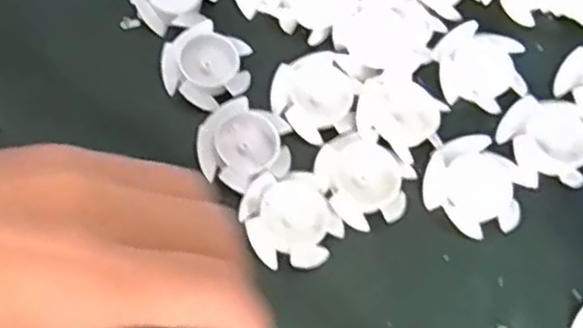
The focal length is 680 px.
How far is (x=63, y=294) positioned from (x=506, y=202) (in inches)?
8.40

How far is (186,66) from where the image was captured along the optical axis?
316 millimetres

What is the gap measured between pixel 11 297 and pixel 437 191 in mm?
206

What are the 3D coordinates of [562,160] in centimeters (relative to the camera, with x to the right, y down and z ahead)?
(11.6, -0.4, 33.6)

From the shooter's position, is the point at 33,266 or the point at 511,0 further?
the point at 511,0

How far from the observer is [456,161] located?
321mm

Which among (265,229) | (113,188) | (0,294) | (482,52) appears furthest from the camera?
(482,52)

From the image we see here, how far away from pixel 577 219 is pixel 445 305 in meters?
0.07

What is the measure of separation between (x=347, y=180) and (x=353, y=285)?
0.04 m

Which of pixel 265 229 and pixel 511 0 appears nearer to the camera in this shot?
pixel 265 229

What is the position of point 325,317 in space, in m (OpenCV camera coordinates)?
(0.011, 0.061, 0.295)

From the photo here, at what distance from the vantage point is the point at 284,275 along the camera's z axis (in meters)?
0.30

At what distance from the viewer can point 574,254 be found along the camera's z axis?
328 mm

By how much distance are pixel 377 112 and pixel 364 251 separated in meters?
0.06

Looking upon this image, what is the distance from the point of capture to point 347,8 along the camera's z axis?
0.33 metres

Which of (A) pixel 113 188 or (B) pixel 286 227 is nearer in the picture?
(A) pixel 113 188

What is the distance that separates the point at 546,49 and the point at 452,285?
131mm

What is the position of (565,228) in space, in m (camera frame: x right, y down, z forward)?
(0.114, 0.026, 0.332)

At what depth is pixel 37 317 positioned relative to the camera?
16.4 centimetres

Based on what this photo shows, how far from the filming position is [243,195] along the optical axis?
299mm

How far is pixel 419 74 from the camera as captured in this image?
0.34m

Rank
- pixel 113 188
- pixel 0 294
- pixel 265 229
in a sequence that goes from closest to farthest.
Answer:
pixel 0 294 → pixel 113 188 → pixel 265 229

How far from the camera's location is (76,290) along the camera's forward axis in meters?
0.17
